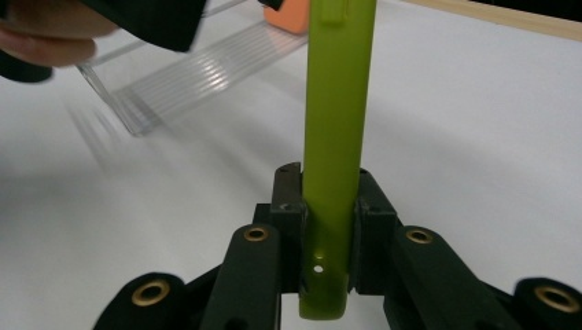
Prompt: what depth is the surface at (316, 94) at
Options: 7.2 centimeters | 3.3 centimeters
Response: 7.2 centimeters

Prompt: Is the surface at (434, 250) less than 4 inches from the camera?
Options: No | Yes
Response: Yes

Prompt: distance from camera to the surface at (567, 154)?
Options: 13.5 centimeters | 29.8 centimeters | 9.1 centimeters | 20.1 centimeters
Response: 20.1 centimeters

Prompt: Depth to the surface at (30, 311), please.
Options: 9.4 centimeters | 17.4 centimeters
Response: 17.4 centimeters

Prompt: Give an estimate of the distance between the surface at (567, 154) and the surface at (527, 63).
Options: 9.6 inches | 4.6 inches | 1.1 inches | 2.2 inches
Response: 4.6 inches

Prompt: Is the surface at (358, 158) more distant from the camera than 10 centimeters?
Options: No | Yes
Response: No

